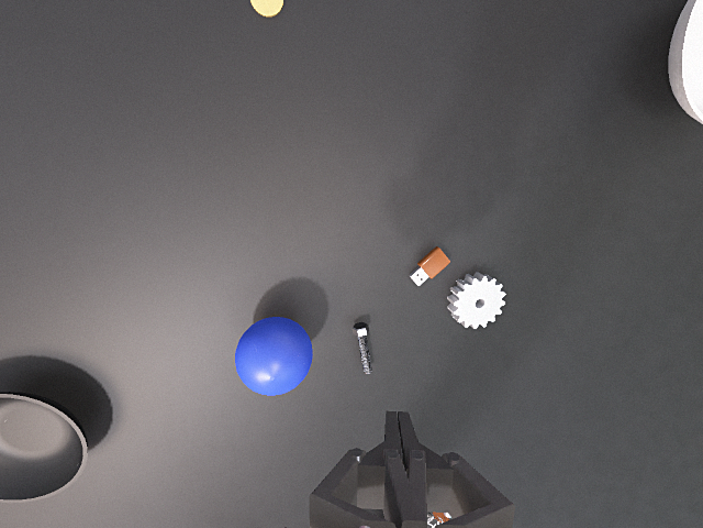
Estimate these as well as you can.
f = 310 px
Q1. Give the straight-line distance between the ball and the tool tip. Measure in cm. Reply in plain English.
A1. From the fingertips, the distance to the ball comes to 9.1 cm.

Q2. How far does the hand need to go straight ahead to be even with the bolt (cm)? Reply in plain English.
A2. Counting only the direction the gripper points, the bolt is ahead of the jaw tips by 10.3 cm.

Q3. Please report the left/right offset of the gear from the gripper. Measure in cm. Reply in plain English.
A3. Taken left-right from the claw, the gear is located 8.6 cm right.

